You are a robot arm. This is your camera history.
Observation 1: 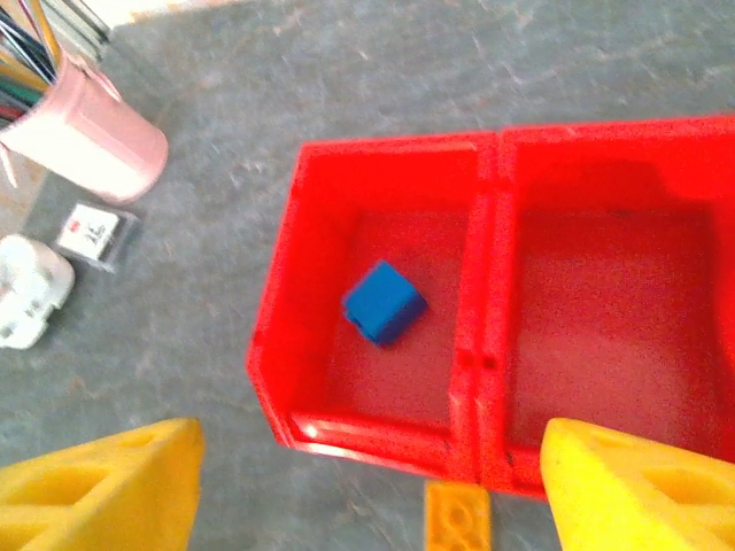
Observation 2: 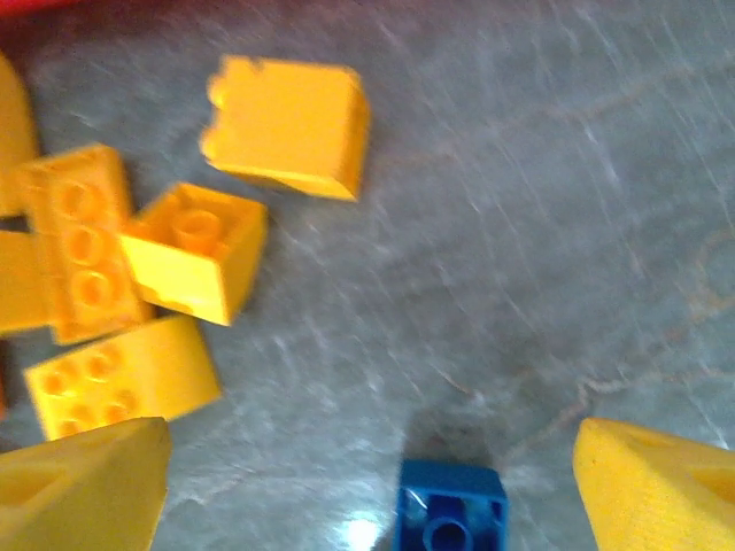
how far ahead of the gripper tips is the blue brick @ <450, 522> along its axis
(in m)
0.016m

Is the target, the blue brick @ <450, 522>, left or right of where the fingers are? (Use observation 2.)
Right

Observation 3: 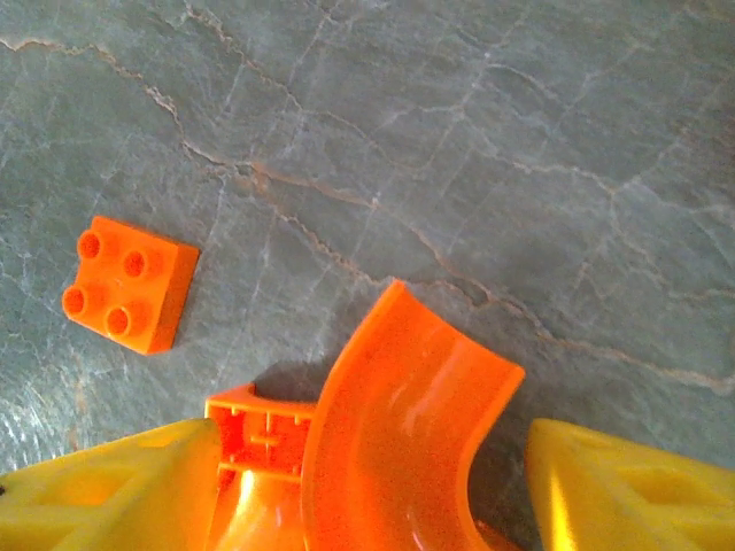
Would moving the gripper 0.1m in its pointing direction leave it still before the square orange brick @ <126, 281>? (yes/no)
No

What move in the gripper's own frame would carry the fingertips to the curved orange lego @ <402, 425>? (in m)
0.006m right, 0.006m up, 0.001m back

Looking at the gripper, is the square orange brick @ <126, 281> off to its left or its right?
Left

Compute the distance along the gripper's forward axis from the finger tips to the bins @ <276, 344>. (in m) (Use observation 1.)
0.139m

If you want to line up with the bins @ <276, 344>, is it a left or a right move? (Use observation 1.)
Left

